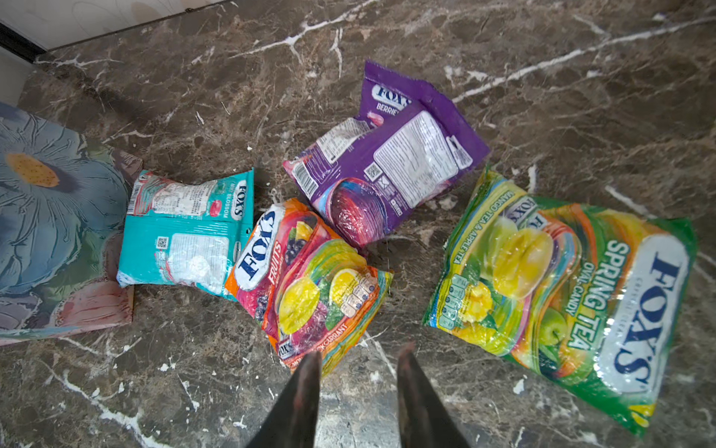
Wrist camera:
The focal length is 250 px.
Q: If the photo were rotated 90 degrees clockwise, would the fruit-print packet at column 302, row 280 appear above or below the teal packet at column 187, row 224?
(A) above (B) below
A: B
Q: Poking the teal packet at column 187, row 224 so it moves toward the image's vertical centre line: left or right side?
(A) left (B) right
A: A
